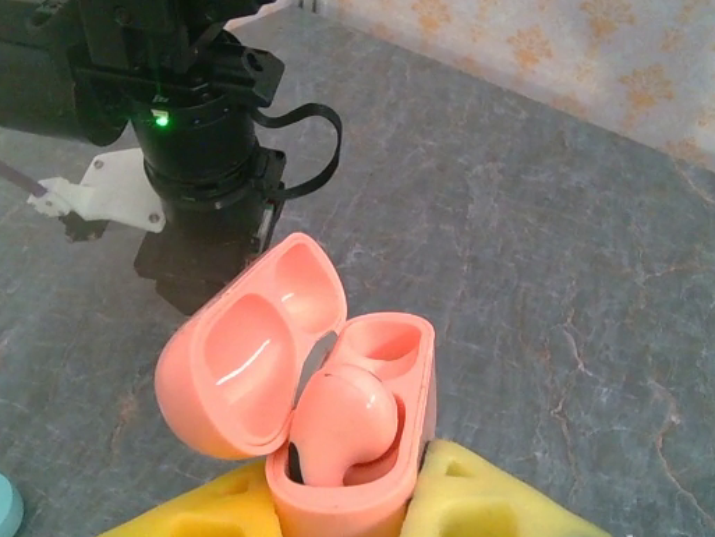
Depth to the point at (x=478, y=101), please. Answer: 64.5 cm from the camera.
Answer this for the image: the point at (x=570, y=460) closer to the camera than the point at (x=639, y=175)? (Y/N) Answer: Y
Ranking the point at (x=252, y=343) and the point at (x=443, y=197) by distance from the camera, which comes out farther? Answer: Farther: the point at (x=443, y=197)
